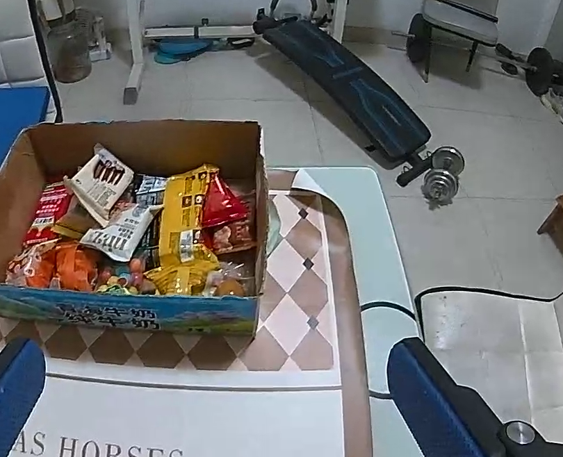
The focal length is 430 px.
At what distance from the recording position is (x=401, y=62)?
1975 millimetres

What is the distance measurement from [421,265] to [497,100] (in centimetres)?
112.9

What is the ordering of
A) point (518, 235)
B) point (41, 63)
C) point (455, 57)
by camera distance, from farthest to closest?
point (455, 57), point (518, 235), point (41, 63)

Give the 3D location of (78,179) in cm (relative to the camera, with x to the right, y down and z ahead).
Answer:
(-22.5, -5.4, 44.2)

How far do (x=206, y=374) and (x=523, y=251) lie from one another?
135.1 centimetres

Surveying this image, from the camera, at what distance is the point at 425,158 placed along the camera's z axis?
1.554m

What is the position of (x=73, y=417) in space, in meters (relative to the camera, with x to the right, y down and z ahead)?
(-0.208, 0.200, 0.379)

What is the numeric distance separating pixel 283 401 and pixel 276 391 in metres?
0.013

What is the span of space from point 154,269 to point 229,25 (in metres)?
1.696

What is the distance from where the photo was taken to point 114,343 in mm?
434

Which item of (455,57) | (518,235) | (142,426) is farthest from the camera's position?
(455,57)

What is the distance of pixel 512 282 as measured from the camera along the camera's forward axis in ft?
4.281

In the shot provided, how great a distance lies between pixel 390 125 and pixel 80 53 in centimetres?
136.2

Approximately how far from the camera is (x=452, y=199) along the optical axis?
148.5cm

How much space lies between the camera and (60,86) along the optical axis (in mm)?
1695

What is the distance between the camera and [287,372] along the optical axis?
439 millimetres

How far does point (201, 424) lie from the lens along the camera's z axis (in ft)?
1.300

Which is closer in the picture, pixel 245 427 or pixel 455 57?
pixel 245 427

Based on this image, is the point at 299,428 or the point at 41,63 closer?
the point at 299,428

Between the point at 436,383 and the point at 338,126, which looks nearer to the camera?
the point at 436,383

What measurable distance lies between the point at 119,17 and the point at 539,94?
217.8 centimetres

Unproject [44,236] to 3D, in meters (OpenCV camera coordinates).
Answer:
(-0.289, 0.011, 0.473)

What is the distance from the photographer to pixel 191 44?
1.812 metres
